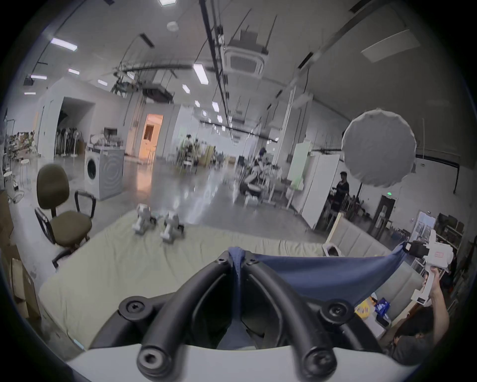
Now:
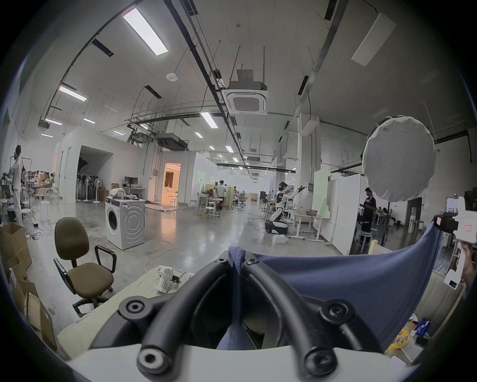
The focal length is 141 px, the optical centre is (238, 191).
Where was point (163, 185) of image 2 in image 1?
[142, 138]
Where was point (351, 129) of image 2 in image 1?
[342, 116]
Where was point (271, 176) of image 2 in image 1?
[253, 142]
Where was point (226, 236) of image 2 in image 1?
[200, 193]
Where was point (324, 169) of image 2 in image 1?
[306, 144]
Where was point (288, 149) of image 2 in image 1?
[274, 118]
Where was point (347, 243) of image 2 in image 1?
[315, 217]
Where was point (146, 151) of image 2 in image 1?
[129, 101]
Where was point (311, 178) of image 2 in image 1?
[292, 150]
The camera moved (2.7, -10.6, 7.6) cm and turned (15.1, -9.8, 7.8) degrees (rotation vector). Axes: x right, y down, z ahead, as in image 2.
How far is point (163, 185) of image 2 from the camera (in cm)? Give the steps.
In image 1: (142, 138)
Lens distortion: too large to triangulate
Depth by eye ≈ 686.5 cm
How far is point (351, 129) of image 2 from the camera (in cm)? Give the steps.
In image 1: (342, 116)
Lens distortion: too large to triangulate
Depth by eye ≈ 530.9 cm
